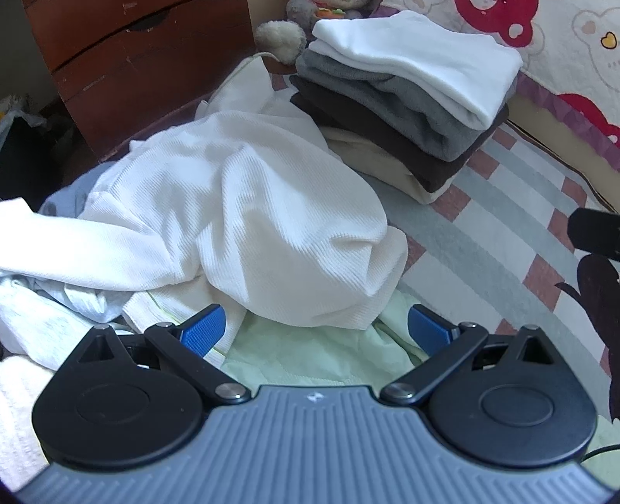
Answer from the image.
Camera distance of the spot at pixel <275, 342>?
The depth at the spot at pixel <275, 342> is 28.7 centimetres.
I'd like to know which is nearer the camera: the spot at pixel <481, 192> or the spot at pixel <405, 49>.
Of the spot at pixel <481, 192> and the spot at pixel <405, 49>, nearest the camera position is the spot at pixel <405, 49>.
Please report the distance between the lens and the spot at pixel <364, 240>.
By my estimate, the spot at pixel <364, 240> is 26.0 centimetres from the camera.
How far are the spot at pixel <277, 113> and the spot at pixel <107, 305> from each other?
The direct distance between the spot at pixel <277, 113> and the spot at pixel <107, 305> works out to 35.4 centimetres.
what's the real distance the spot at pixel <364, 240> to the spot at pixel <405, 49>
The Euclidean distance from the spot at pixel <364, 240> to the spot at pixel <405, 49> measures 25.6 centimetres.
Need to know the nearer one: the spot at pixel <107, 305> or the spot at pixel <255, 96>.
Between the spot at pixel <107, 305> and the spot at pixel <255, 96>, the one more in the foreground is the spot at pixel <107, 305>.
